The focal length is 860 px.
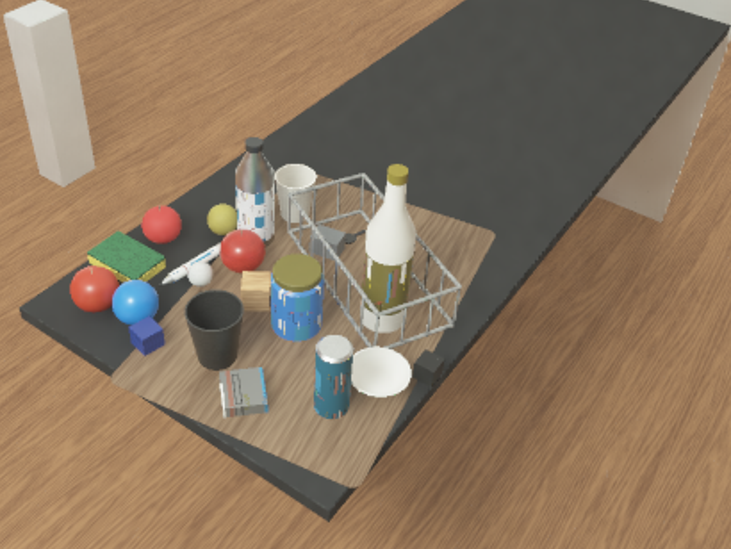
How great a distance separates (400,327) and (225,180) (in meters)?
0.505

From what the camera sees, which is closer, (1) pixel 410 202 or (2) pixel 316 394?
(2) pixel 316 394

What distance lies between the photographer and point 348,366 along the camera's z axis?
1.212m

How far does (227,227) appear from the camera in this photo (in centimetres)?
154.0

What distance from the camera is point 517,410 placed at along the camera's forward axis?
7.204ft

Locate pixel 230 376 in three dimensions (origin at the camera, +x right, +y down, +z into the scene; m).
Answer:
(-0.204, 0.155, 1.301)

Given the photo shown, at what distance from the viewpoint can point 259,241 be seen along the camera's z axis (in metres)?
1.473

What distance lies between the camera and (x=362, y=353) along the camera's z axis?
1.354m

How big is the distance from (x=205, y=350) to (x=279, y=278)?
154mm

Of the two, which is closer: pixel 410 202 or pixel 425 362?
pixel 425 362

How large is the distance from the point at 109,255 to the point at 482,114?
2.946 feet

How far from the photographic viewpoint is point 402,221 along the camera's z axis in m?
1.284

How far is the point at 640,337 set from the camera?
2413 mm

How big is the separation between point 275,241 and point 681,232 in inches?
66.03

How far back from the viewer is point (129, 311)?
53.06 inches

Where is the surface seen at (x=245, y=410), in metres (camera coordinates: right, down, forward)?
(-0.177, 0.201, 1.270)

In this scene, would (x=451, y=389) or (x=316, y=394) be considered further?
(x=451, y=389)
